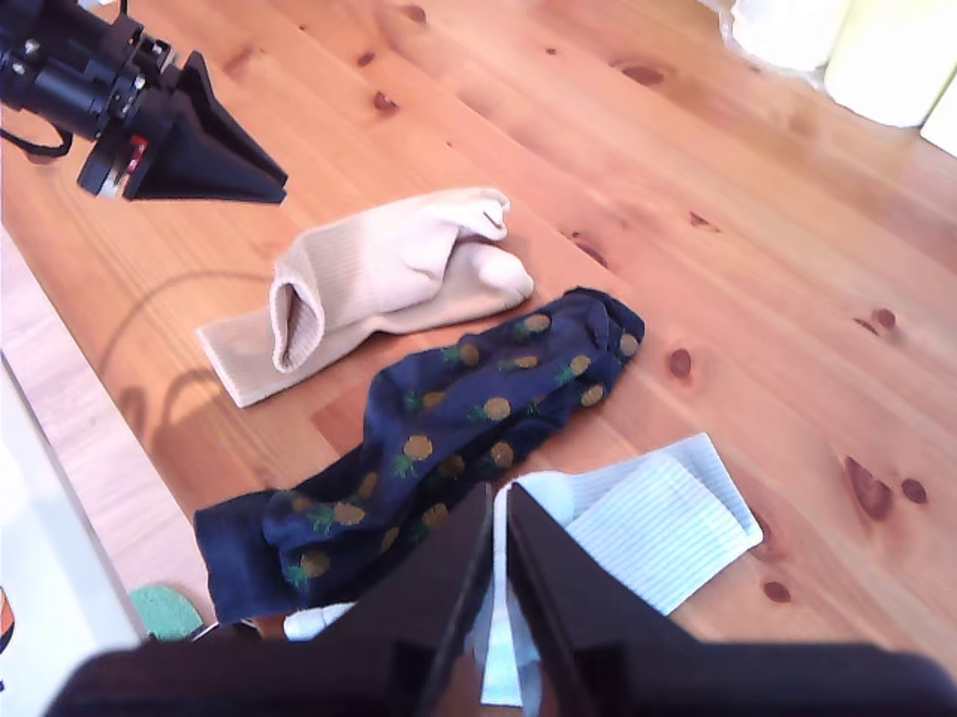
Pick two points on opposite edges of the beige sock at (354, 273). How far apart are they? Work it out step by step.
Actual size: about 7.9 cm
Edge pixels: (336, 223), (376, 331)
Size in pixels = sqrt((376 - 336)^2 + (331 - 223)^2) = 115 px
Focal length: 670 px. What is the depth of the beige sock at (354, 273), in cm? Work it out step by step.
Depth = focal length * actual size / size in pixels = 670 * 7.9 / 115 = 46.0 cm
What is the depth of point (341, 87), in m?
0.62
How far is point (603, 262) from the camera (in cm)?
49.6
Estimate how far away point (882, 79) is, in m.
0.56
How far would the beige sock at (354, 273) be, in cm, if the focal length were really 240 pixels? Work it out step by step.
Depth = focal length * actual size / size in pixels = 240 * 7.9 / 115 = 16.5 cm
